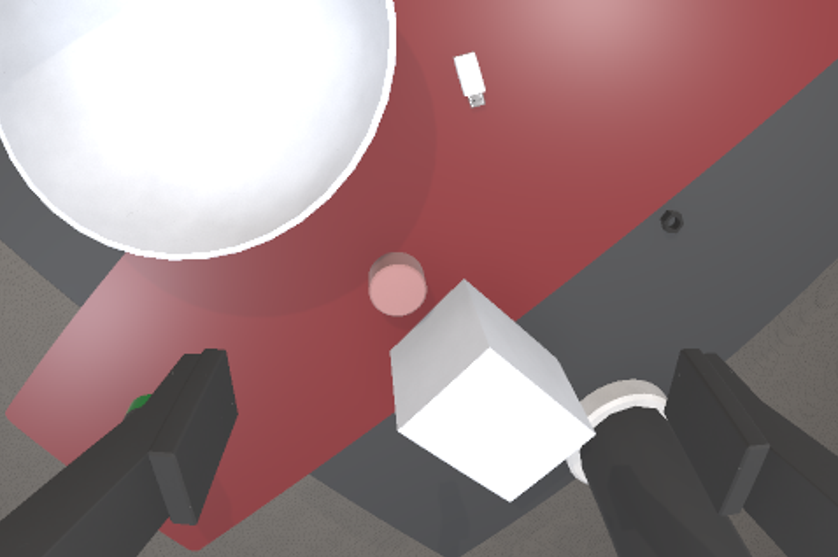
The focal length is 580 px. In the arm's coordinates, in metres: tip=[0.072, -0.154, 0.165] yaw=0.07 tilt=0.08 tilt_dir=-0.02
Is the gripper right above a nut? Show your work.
Nut: pixel (675, 225)
Spot straight below the gripper: (397, 152)
Error right in the image ≈ 0.176 m
Error up in the image ≈ -0.040 m
Image right, in the arm's axes = (cos(yaw), sin(yaw)) = (cos(0.07), sin(0.07)) = (0.998, 0.070)
Image up, in the arm's axes = (-sin(yaw), cos(yaw)) = (-0.070, 0.998)
Move = error right × image right + error up × image up = 0.176 × (0.998, 0.070) + (-0.040) × (-0.070, 0.998) = (0.178, -0.028) m
Goal = tip + move = (0.072, -0.154) + (0.178, -0.028) = (0.250, -0.182) m
Length of the move = √(0.178² + (-0.028)²) = 0.180 m
Lined up (within 0.02 m)? 0.180 ≥ 0.02, so no
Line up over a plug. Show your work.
Plug: pixel (470, 77)
Spot straight below the gripper: (397, 152)
Error right in the image ≈ 0.038 m
Error up in the image ≈ 0.042 m
Image right, in the arm's axes = (cos(yaw), sin(yaw)) = (cos(0.07), sin(0.07)) = (0.998, 0.070)
Image up, in the arm's axes = (-sin(yaw), cos(yaw)) = (-0.070, 0.998)
Move = error right × image right + error up × image up = 0.038 × (0.998, 0.070) + 0.042 × (-0.070, 0.998) = (0.035, 0.045) m
Goal = tip + move = (0.072, -0.154) + (0.035, 0.045) = (0.107, -0.109) m
Length of the move = √(0.035² + 0.045²) = 0.057 m
Lined up before the move (within 0.02 m)? 0.057 ≥ 0.02, so no
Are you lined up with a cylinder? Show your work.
Cylinder: pixel (397, 284)
Spot straight below the gripper: (397, 152)
Error right in the image ≈ -0.002 m
Error up in the image ≈ -0.070 m
Image right, in the arm's axes = (cos(yaw), sin(yaw)) = (cos(0.07), sin(0.07)) = (0.998, 0.070)
Image up, in the arm's axes = (-sin(yaw), cos(yaw)) = (-0.070, 0.998)
Move = error right × image right + error up × image up = -0.002 × (0.998, 0.070) + (-0.070) × (-0.070, 0.998) = (0.003, -0.070) m
Goal = tip + move = (0.072, -0.154) + (0.003, -0.070) = (0.075, -0.224) m
Length of the move = √(0.003² + (-0.070)²) = 0.070 m
Lined up (within 0.02 m)? 0.070 ≥ 0.02, so no
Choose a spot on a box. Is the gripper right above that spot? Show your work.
Box: pixel (484, 394)
Spot straight below the gripper: (397, 152)
Error right in the image ≈ 0.039 m
Error up in the image ≈ -0.104 m
Image right, in the arm's axes = (cos(yaw), sin(yaw)) = (cos(0.07), sin(0.07)) = (0.998, 0.070)
Image up, in the arm's axes = (-sin(yaw), cos(yaw)) = (-0.070, 0.998)
Move = error right × image right + error up × image up = 0.039 × (0.998, 0.070) + (-0.104) × (-0.070, 0.998) = (0.046, -0.101) m
Goal = tip + move = (0.072, -0.154) + (0.046, -0.101) = (0.118, -0.255) m
Length of the move = √(0.046² + (-0.101)²) = 0.111 m
Lined up (within 0.02 m)? 0.111 ≥ 0.02, so no
